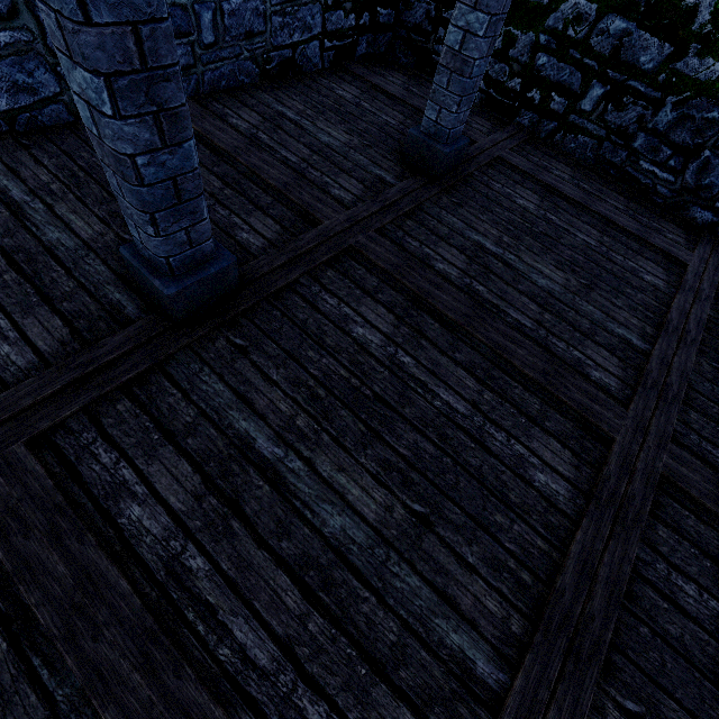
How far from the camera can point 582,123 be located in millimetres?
5094

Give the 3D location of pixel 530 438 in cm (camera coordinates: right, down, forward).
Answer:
(122, 56, 255)

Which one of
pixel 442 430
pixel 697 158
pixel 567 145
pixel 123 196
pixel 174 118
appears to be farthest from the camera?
pixel 567 145

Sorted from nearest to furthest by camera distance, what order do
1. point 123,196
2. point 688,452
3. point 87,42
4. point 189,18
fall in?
point 87,42, point 123,196, point 688,452, point 189,18

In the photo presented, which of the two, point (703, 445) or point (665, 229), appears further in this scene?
point (665, 229)

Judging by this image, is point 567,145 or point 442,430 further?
point 567,145

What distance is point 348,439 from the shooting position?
2.31 m

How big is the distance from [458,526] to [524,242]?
310cm

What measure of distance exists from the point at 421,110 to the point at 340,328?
4233 millimetres

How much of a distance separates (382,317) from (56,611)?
2.51 meters

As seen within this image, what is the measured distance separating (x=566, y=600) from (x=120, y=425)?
272cm

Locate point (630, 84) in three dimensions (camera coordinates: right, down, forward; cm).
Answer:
(345, -349, 457)

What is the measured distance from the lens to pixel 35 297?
8.04ft

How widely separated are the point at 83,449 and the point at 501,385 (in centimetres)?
276

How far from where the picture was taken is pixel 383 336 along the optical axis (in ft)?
9.28

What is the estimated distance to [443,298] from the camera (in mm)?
3139

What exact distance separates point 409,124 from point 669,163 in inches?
134

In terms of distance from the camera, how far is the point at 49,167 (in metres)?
3.18

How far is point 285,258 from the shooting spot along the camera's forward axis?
119 inches

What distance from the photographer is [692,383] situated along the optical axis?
316 centimetres

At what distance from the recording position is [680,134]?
4.48 metres

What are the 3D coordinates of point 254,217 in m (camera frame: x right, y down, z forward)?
(-0.97, -1.31, 3.30)

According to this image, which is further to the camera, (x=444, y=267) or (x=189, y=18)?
(x=189, y=18)
